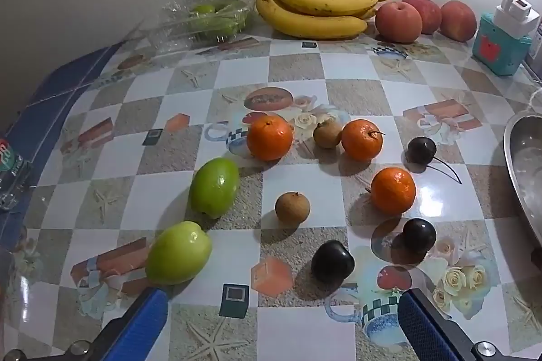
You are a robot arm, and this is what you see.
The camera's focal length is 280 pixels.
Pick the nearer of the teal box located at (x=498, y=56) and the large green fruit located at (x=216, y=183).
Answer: the large green fruit
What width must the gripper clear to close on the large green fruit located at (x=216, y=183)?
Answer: 0.036 meters
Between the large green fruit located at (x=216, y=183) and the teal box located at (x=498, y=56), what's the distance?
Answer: 0.455 meters
